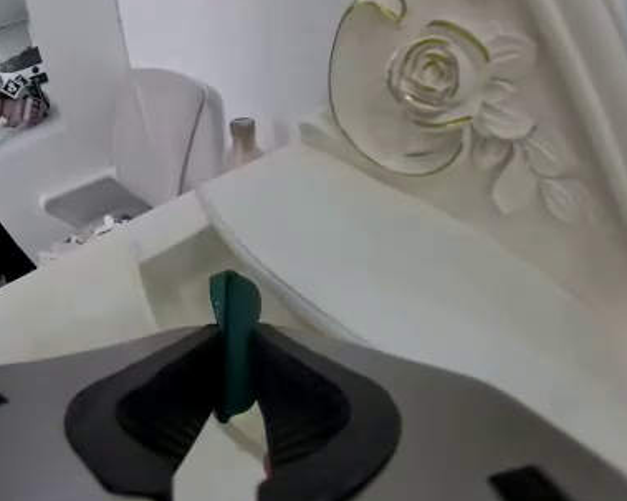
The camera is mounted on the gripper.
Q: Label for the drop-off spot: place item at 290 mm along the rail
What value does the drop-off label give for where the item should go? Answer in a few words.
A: 290 mm
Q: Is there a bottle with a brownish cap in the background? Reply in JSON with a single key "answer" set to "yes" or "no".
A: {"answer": "yes"}
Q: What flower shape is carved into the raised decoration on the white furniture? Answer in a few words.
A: A rose
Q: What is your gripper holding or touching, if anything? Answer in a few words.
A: A small dark green object
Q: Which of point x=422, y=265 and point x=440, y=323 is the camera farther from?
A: point x=422, y=265
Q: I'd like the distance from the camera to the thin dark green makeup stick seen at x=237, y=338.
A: 4.1 in
